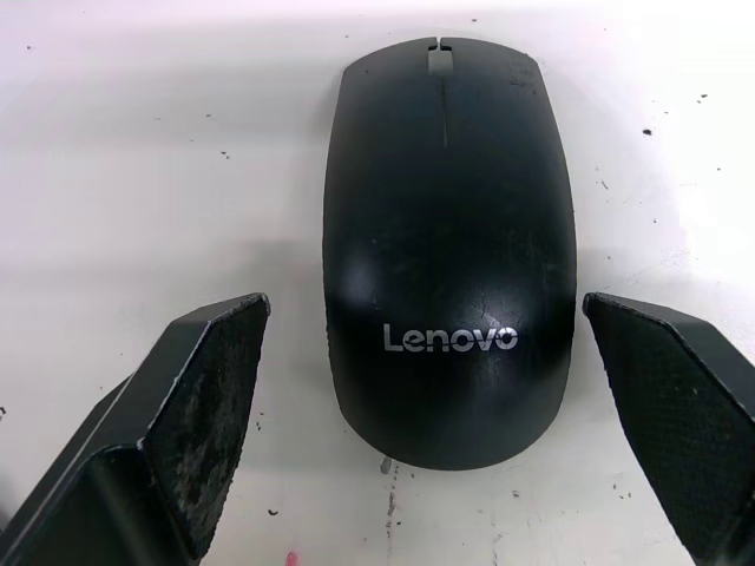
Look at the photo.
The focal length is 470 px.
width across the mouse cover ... 5.4 cm.
